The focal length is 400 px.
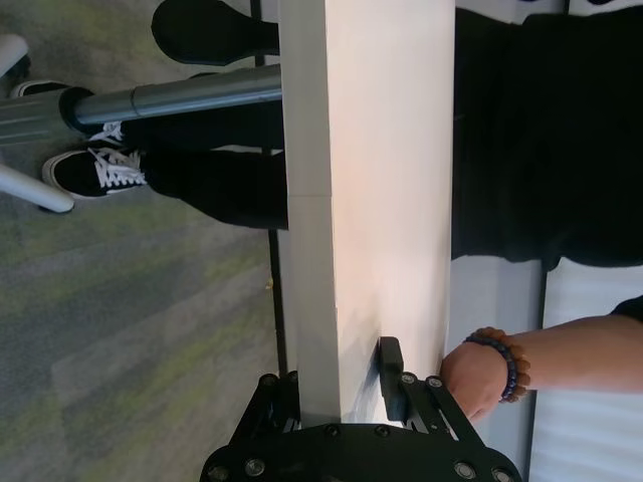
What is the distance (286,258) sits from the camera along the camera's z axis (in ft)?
5.417

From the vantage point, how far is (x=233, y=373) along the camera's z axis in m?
1.452

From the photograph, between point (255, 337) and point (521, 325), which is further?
point (255, 337)

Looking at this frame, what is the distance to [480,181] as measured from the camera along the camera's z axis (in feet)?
1.758

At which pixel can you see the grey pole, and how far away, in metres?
(181,98), 0.353 metres

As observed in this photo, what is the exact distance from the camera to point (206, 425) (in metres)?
1.317

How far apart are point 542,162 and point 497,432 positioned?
1.258m

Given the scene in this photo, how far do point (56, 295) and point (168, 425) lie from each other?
1.763 ft

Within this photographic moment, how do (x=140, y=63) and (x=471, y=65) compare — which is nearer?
(x=471, y=65)

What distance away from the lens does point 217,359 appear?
136.0 cm

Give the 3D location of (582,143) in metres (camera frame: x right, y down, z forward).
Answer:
(0.306, -0.118, 0.460)

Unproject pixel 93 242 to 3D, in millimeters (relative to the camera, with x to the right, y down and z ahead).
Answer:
(-528, -2, 913)

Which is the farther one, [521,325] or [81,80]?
[521,325]

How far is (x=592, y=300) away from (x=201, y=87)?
129.6 cm

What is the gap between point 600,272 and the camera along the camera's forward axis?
1.168m

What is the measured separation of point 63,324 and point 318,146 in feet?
3.080

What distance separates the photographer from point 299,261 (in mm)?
138

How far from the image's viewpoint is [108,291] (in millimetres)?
951
